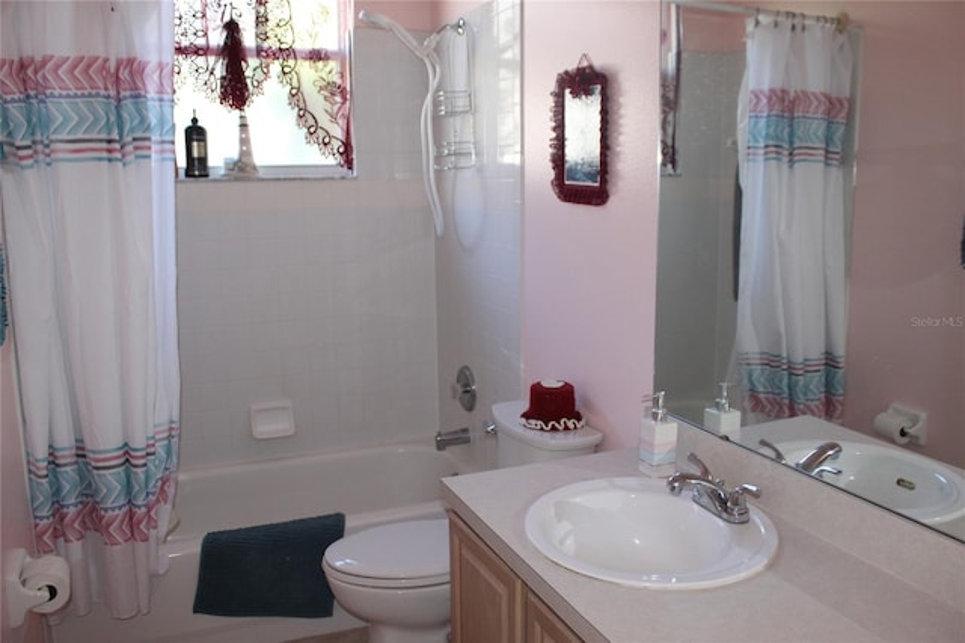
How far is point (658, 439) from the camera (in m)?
1.729
